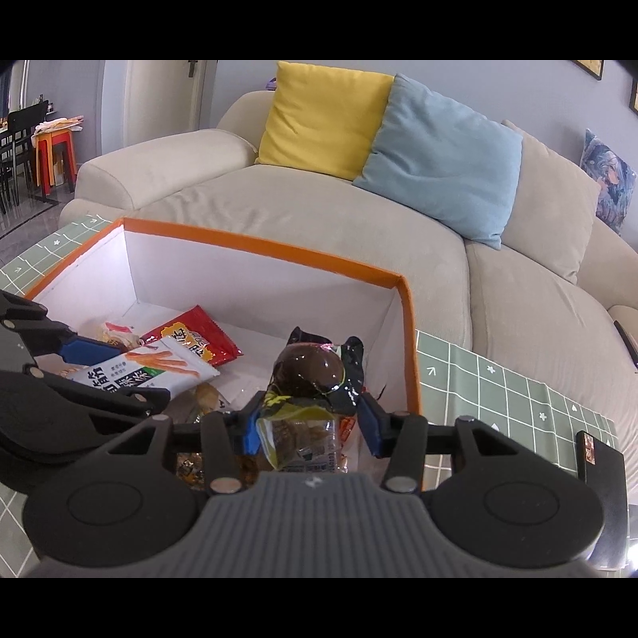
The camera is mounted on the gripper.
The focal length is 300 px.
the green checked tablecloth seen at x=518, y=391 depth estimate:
13.0 inches.
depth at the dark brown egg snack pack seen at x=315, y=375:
5.4 inches.
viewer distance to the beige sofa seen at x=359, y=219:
23.0 inches.
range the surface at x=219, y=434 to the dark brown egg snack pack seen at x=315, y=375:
2.5 inches.
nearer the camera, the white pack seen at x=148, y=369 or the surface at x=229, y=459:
The surface at x=229, y=459.
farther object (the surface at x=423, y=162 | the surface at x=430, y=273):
The surface at x=423, y=162.
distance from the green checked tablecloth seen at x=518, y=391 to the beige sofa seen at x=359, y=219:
17.3 inches.
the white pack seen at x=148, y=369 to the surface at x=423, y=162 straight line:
30.4 inches.
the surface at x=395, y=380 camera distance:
7.9 inches.
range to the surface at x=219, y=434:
3.1 inches.
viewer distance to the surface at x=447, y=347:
14.4 inches.
